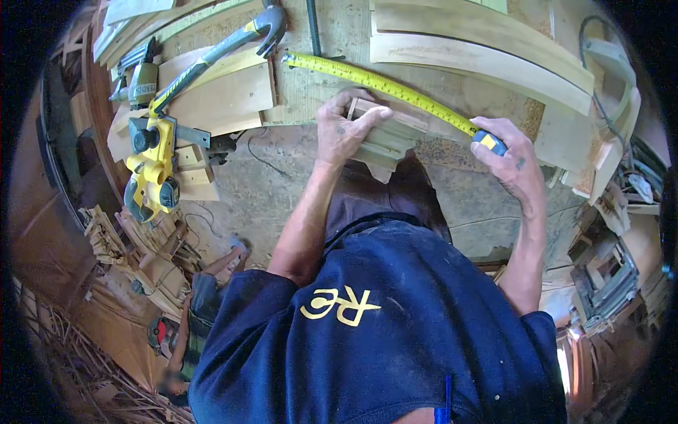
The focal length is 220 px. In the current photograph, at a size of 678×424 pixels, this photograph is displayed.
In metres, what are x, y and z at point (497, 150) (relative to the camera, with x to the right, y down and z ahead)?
(0.216, -0.100, 0.238)

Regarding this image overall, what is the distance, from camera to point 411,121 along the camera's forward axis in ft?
0.96

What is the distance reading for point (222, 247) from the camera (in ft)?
6.26

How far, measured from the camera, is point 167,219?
1633 mm

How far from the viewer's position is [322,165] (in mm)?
333

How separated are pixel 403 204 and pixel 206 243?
6.874 feet

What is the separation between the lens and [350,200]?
1.721 feet

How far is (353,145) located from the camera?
1.016 ft

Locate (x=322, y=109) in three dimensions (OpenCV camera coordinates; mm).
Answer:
(-29, -164, 287)

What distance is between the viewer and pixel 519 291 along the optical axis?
0.778 feet

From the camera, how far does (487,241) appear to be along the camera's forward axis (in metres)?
1.46

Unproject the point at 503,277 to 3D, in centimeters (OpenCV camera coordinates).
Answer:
(27.3, 9.5, 29.0)

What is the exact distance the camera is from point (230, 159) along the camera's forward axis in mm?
1307
